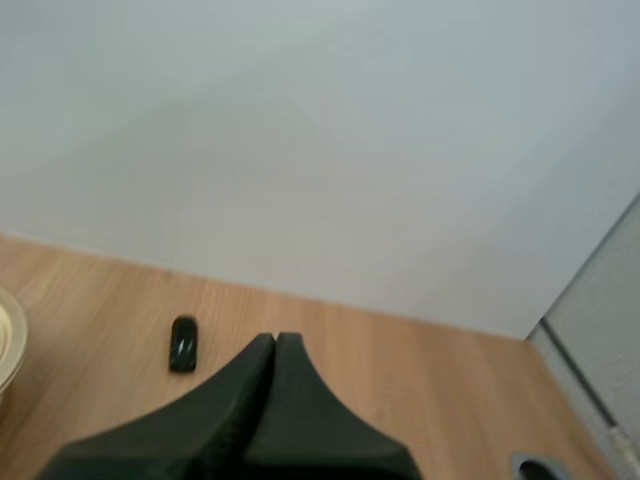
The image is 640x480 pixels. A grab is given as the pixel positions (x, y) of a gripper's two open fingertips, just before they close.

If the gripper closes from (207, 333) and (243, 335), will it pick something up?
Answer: No

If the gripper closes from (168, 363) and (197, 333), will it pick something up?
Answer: No

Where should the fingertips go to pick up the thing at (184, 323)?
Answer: [[159, 347], [206, 348]]

